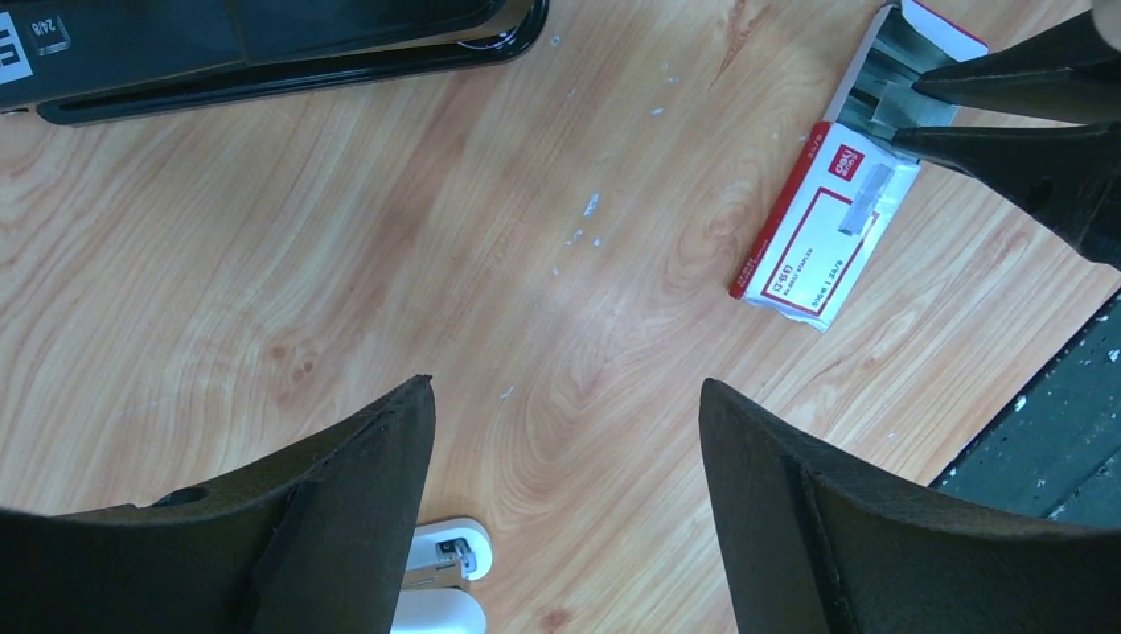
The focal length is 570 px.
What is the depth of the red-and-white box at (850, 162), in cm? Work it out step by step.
Real size ≈ 4.1 cm
Opposite edges: (808, 139), (906, 194)
Size in pixels = √((906 - 808)² + (194 - 139)²) = 112 px
Distance = focal length × real size / size in pixels = 570 × 4.1 / 112 = 20.9 cm
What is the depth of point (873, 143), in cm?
19.3
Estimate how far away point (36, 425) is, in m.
0.21
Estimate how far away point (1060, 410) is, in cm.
25.9
